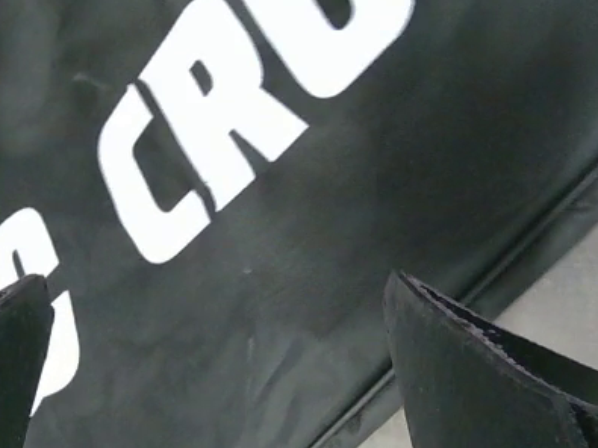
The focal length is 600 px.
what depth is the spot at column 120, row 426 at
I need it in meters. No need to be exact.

Depth: 0.23 meters.

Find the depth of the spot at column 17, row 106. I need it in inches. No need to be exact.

Looks like 8 inches.

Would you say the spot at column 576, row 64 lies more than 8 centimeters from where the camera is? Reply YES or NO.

YES.

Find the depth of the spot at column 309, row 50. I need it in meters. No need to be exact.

It's roughly 0.17 meters from the lens.

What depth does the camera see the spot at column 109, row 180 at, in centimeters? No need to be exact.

I'd estimate 20 centimeters.

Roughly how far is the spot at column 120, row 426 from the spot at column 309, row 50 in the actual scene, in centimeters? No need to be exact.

Roughly 16 centimeters in a straight line.

